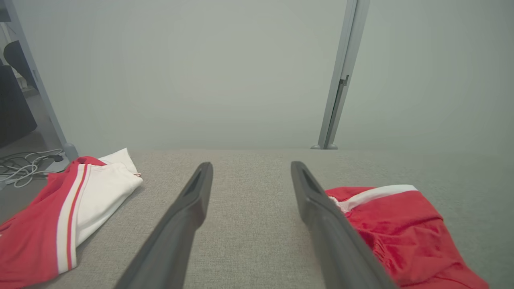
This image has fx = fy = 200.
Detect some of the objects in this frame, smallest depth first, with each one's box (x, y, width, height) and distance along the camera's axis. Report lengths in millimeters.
- red and white garment: [326, 185, 162, 104], 191 mm
- red and white garment: [0, 149, 142, 140], 195 mm

